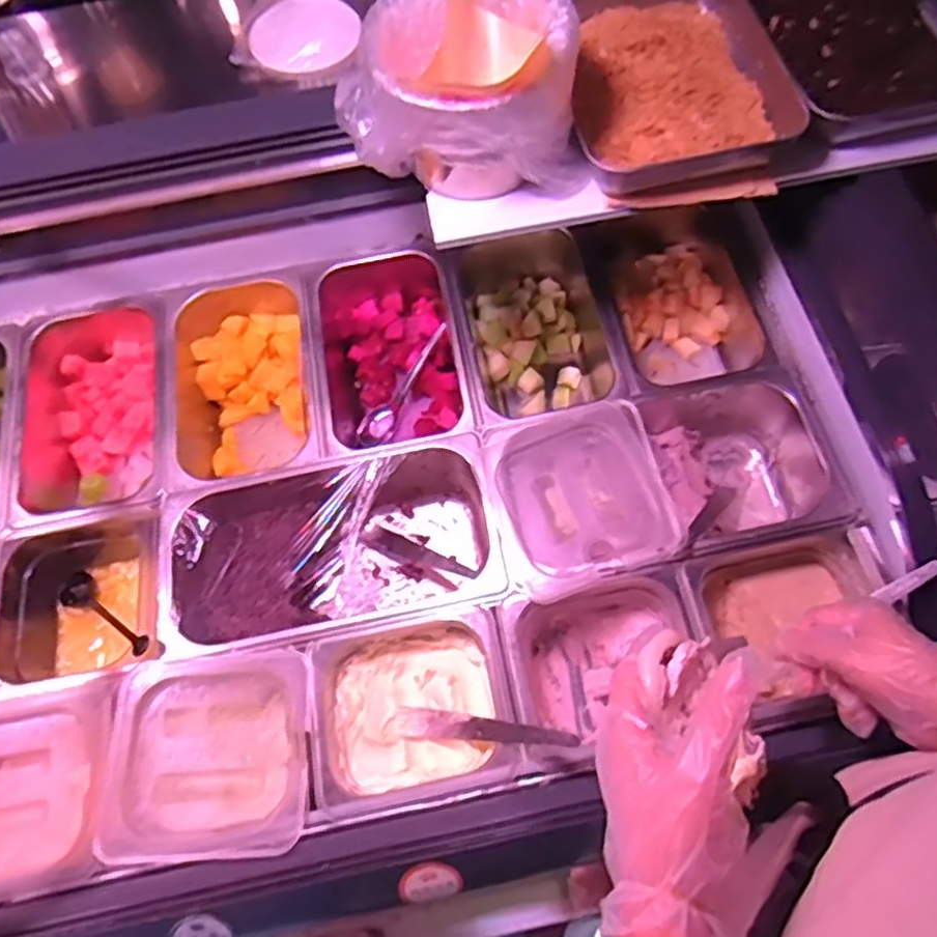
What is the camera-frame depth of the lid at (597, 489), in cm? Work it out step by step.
Opposite edges: (503, 547), (667, 490)
Actual size parallel to the image plane ≈ 16.9 cm
Apparent size = sqrt((667 - 503)^2 + (547 - 490)^2) = 174 px
Focal length ≈ 720 px
Depth = focal length * actual size / apparent size = 720 * 16.9 / 174 = 69.9 cm
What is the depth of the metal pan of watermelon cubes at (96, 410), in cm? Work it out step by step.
Opposite edges: (92, 313), (85, 507)
Actual size parallel to the image plane ≈ 22.2 cm
Apparent size = sqrt((92 - 85)^2 + (507 - 313)^2) = 194 px
Depth = focal length * actual size / apparent size = 720 * 22.2 / 194 = 82.4 cm
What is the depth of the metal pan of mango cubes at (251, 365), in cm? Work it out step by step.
Opposite edges: (242, 284), (242, 475)
Actual size parallel to the image plane ≈ 22.2 cm
Apparent size = 475 - 284 = 191 px
Depth = focal length * actual size / apparent size = 720 * 22.2 / 191 = 83.7 cm
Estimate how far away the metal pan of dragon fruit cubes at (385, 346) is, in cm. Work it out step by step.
Opposite edges: (374, 260), (404, 439)
Actual size parallel to the image plane ≈ 21.4 cm
Apparent size = sqrt((404 - 374)^2 + (439 - 260)^2) = 181 px
Depth = focal length * actual size / apparent size = 720 * 21.4 / 181 = 85.1 cm
